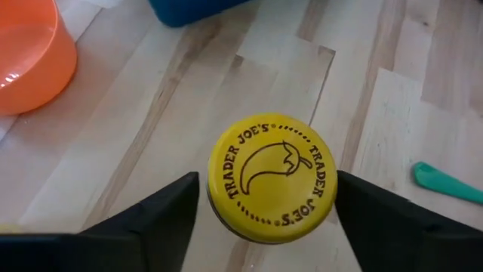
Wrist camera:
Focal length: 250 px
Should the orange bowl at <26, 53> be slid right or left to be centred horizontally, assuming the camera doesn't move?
right
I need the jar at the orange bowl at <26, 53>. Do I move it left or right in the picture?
left
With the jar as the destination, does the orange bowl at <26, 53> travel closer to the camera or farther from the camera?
closer
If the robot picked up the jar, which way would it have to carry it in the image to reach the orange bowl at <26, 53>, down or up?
up
